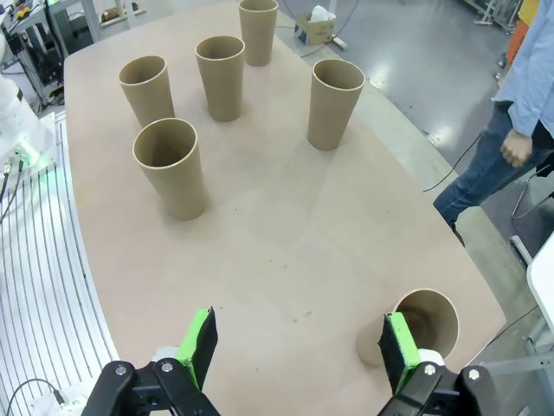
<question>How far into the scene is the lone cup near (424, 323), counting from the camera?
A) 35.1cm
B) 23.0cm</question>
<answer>A</answer>
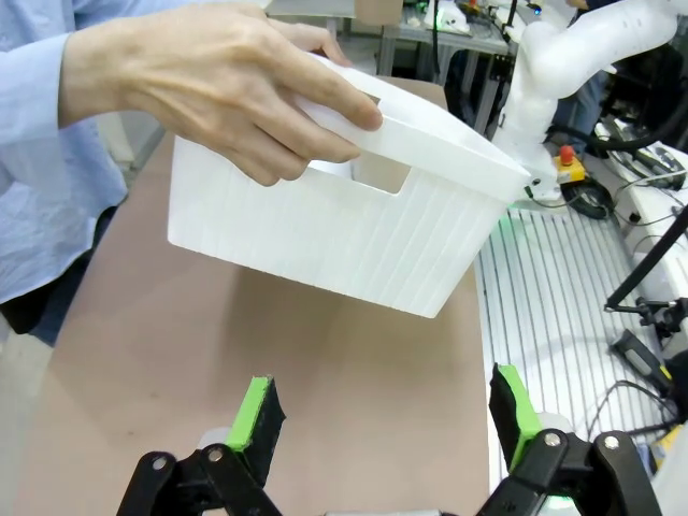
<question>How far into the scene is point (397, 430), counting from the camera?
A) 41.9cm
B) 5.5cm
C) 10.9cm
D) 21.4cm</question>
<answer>A</answer>
